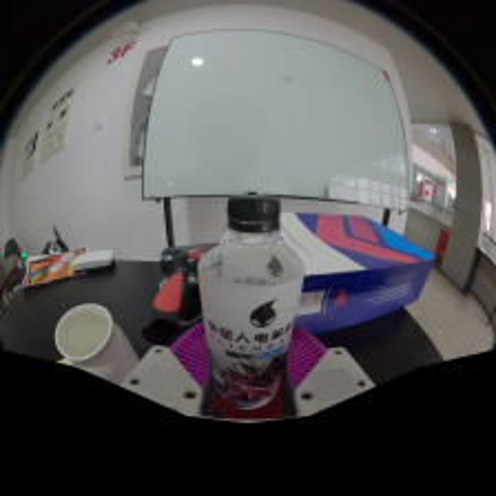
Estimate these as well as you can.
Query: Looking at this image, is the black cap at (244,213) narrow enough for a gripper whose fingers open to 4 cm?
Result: yes
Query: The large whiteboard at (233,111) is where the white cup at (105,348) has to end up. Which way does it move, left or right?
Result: right
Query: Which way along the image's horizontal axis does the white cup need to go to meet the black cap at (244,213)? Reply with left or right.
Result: right
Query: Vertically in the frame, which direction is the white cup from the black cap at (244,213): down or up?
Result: down
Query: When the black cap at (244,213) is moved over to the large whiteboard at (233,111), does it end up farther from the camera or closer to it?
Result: farther
